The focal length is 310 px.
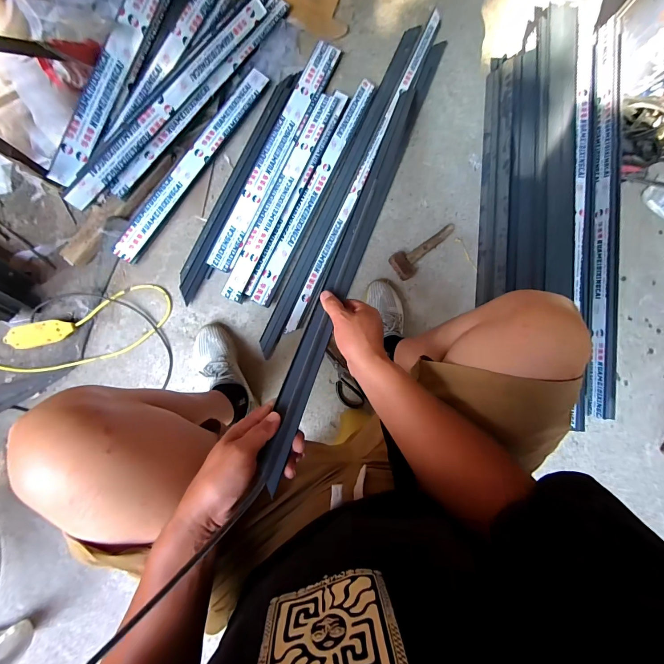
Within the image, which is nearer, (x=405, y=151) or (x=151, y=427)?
(x=151, y=427)

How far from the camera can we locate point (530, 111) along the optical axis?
2.928ft

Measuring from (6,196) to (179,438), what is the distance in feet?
3.239

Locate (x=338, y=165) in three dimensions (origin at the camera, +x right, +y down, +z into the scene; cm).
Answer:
(2.1, -49.2, 91.8)

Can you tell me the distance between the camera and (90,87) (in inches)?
31.55

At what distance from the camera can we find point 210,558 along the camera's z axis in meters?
0.357

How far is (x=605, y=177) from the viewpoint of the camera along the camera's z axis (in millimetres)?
898

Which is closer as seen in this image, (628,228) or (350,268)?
(350,268)

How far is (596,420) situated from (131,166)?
59.76 inches

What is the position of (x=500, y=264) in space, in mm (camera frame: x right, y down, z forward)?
(480, -193, 865)

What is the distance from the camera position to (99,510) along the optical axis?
0.340 metres

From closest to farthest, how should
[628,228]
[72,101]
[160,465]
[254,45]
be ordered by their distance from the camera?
[160,465] < [72,101] < [254,45] < [628,228]

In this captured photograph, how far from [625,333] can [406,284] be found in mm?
727

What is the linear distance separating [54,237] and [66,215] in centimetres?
7.0

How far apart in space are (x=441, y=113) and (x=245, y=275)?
2.651 feet

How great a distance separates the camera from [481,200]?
951 mm

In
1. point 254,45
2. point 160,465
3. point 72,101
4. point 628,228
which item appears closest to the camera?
point 160,465

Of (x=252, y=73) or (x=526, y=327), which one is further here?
(x=252, y=73)

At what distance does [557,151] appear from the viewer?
867 millimetres

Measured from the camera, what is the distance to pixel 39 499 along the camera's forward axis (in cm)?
32.9

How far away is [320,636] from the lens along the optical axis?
200 millimetres

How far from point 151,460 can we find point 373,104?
107.6 centimetres

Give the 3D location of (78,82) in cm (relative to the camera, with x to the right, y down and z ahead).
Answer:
(-63.4, -62.8, 80.8)
